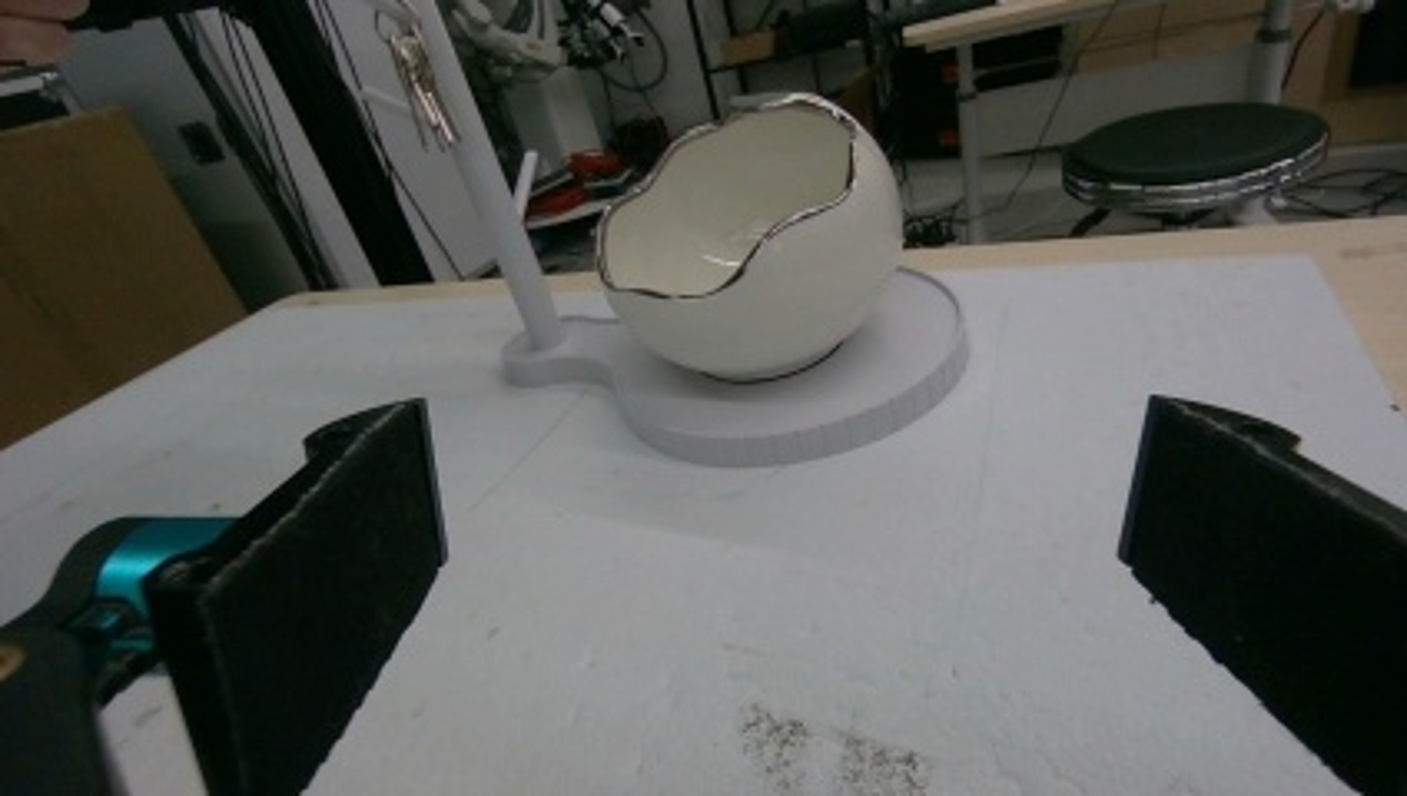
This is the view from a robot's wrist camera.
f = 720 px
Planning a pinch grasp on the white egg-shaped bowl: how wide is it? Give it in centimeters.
12.3 cm, roughly.
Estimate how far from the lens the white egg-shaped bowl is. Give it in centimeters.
It's 32.6 cm away.
